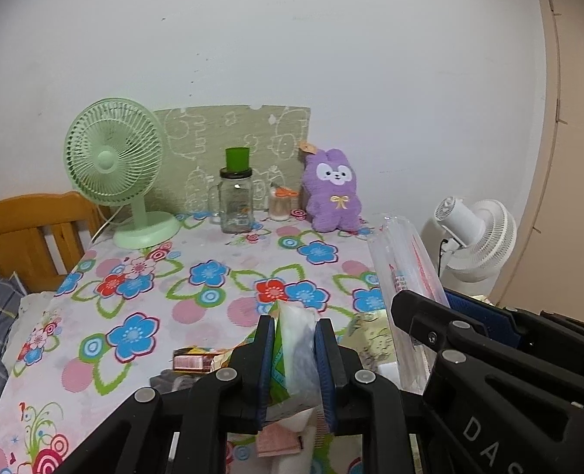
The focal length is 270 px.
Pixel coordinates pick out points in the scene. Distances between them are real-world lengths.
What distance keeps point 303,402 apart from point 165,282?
0.40 m

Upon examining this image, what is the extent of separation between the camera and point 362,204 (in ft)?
2.58

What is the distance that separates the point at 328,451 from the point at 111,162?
531 mm

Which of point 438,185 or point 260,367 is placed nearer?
point 260,367

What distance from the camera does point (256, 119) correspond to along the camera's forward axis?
0.62 meters

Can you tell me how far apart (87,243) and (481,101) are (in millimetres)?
1382

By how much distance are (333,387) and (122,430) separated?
0.06 m

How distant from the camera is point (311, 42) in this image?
0.55m

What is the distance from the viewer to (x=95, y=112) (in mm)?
340

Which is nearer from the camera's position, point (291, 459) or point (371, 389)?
point (371, 389)

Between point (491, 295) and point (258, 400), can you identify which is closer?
point (258, 400)

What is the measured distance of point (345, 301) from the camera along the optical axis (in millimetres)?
410

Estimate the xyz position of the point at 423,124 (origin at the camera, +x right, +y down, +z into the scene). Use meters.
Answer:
(0.399, -0.349, 0.694)

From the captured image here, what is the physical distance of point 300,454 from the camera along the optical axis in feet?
0.60

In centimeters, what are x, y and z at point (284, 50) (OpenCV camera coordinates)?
(-1.8, -46.8, 54.8)

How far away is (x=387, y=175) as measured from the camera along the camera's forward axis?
75.6 cm

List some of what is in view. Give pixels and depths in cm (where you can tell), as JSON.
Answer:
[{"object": "small container", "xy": [281, 206], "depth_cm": 65.5}, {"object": "purple plush rabbit", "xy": [335, 191], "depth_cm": 61.4}, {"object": "flowered tablecloth", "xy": [186, 299], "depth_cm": 38.8}, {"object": "glass jar", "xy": [236, 204]}, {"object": "green desk fan", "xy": [115, 169], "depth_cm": 39.5}]

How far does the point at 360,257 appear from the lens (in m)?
0.53
